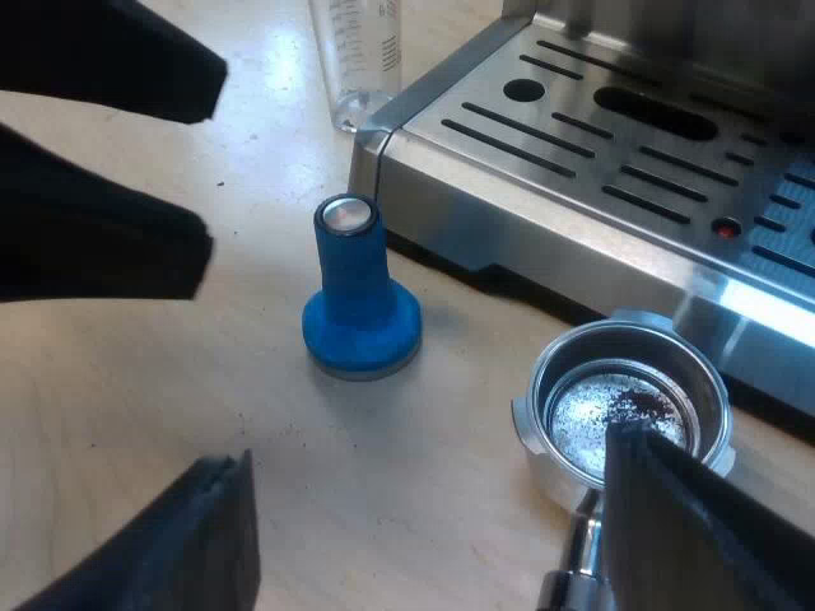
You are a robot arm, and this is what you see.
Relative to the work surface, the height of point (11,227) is 15 centimetres.
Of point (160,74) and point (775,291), point (160,74) is higher.
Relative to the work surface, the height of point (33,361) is 0 centimetres.
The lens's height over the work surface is 26 centimetres.
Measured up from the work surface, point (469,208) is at 5 centimetres.
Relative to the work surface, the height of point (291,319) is 0 centimetres.
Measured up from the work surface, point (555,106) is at 6 centimetres.
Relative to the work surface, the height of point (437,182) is 5 centimetres.
